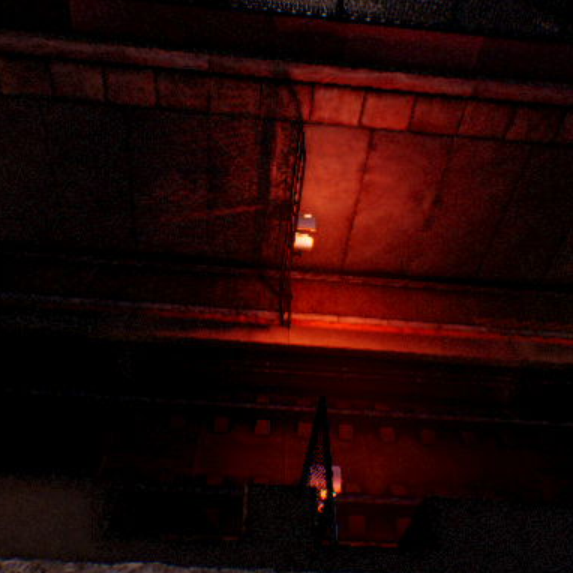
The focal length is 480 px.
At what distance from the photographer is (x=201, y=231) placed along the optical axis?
13422 millimetres

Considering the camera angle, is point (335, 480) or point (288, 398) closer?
point (335, 480)

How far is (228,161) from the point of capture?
11.9 m

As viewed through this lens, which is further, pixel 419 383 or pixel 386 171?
pixel 419 383

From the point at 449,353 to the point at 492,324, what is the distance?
1.90 m

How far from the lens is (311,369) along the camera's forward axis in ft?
42.9

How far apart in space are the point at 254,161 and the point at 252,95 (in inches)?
69.6

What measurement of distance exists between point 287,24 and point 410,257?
7.41m

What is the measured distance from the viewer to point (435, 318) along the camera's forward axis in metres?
13.8

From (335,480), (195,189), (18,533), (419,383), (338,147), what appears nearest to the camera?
(18,533)

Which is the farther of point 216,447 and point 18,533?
point 216,447

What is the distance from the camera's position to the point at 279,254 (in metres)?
14.0

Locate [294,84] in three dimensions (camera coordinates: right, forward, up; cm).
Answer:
(19, 1047, 466)

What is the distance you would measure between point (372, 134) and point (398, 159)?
101 cm

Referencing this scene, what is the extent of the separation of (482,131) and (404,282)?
504 centimetres

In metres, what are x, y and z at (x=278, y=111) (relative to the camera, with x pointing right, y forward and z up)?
(-0.20, 10.92, 4.18)

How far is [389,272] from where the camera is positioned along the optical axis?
14.5 metres

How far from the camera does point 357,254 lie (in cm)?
1401

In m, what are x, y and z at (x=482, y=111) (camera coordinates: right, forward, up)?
(4.65, 10.97, 4.18)

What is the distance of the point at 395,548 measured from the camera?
360cm

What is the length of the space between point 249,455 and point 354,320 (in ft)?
14.2

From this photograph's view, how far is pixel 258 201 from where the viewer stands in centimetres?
1273

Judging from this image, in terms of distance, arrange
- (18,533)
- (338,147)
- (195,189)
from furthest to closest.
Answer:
(195,189) > (338,147) > (18,533)
